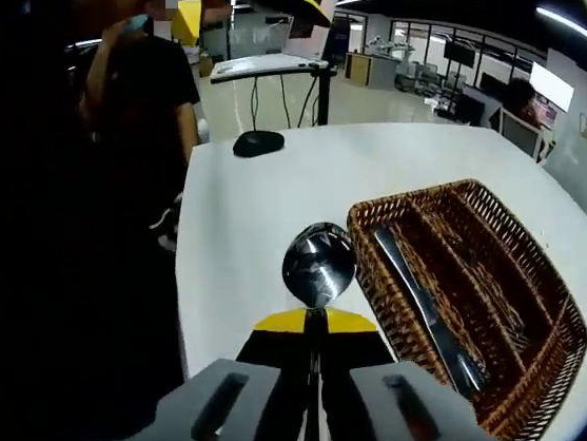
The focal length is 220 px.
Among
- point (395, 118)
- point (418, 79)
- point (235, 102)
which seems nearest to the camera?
point (395, 118)

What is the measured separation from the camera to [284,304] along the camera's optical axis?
208 mm

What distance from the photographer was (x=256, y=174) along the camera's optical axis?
1.175 ft

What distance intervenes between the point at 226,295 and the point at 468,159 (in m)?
0.58

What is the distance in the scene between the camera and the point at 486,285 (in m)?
0.18

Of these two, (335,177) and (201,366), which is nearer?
(201,366)

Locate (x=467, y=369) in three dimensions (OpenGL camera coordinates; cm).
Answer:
(16.0, -14.9, -12.6)

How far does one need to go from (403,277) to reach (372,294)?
3.6cm

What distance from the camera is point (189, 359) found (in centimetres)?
16.4

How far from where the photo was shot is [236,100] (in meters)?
3.56

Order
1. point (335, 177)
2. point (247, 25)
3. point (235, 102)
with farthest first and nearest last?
1. point (247, 25)
2. point (235, 102)
3. point (335, 177)

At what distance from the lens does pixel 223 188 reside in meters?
0.34

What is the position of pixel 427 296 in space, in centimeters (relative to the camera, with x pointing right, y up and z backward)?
(13.2, -7.9, -18.4)

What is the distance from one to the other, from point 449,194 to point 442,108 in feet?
15.40

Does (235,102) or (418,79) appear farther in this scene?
(418,79)

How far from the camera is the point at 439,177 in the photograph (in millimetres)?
349

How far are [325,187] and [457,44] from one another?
14.407 feet

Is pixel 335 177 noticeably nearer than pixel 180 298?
No

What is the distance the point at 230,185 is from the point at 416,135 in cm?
47.5

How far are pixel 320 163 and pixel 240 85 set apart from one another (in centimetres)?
537.1

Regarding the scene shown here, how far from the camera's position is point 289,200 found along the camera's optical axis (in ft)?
1.02

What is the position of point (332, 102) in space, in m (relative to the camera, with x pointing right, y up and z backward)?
(0.617, 1.940, -3.265)

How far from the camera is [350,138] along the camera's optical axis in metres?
0.45
